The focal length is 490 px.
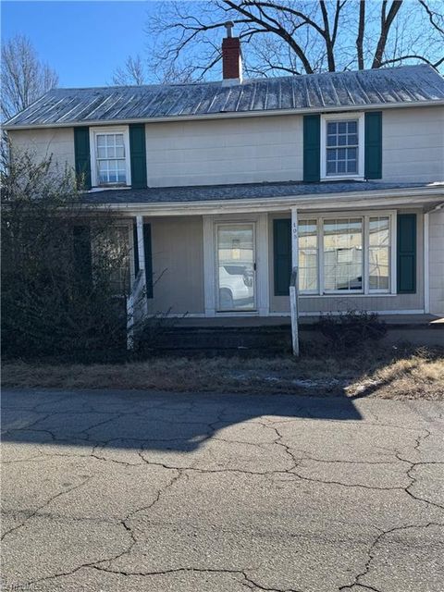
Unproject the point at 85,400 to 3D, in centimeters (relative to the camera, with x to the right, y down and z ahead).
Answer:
(-184, 140, 665)

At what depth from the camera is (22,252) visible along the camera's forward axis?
888 cm

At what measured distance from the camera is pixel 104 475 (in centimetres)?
405

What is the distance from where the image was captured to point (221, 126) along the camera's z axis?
12.0 meters

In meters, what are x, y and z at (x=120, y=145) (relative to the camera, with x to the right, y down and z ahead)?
(-2.54, -3.77, 12.38)

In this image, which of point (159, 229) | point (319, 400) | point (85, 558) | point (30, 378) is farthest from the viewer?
point (159, 229)

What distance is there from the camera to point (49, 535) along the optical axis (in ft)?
10.3

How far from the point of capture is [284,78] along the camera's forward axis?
47.2 ft

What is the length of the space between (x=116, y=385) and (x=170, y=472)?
352 cm

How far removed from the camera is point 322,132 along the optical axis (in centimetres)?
1171

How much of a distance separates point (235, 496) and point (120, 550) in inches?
39.3

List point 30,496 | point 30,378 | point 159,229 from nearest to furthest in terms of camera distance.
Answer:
1. point 30,496
2. point 30,378
3. point 159,229

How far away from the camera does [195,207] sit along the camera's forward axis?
9.85 metres

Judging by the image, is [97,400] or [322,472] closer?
[322,472]

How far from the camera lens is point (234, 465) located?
4250 mm

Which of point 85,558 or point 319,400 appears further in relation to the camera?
point 319,400

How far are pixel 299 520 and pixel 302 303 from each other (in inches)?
336

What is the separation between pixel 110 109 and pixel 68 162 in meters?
1.83

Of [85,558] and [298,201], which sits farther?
[298,201]

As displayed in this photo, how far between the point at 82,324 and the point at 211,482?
5.57 m

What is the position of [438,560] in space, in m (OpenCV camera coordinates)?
(1.24, 1.51, 2.81)

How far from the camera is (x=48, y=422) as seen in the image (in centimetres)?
562

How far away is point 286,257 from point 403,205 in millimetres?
2775
